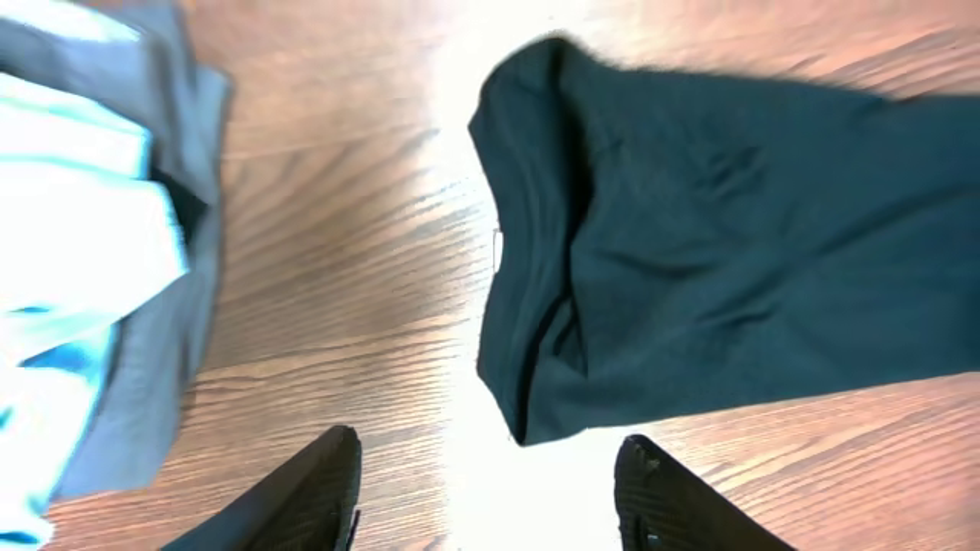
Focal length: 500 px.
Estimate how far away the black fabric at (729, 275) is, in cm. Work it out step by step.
Actual size ≈ 23.1 cm
Endpoints: (723, 77), (734, 406)
Size in the image = √((734 − 723)² + (406 − 77)²) = 329 px
Distance = focal length × actual size ÷ size in the image = 500 × 23.1 ÷ 329 = 35.1 cm
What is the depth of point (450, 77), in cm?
30.2
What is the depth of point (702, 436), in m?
0.376
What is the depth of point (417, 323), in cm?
33.1
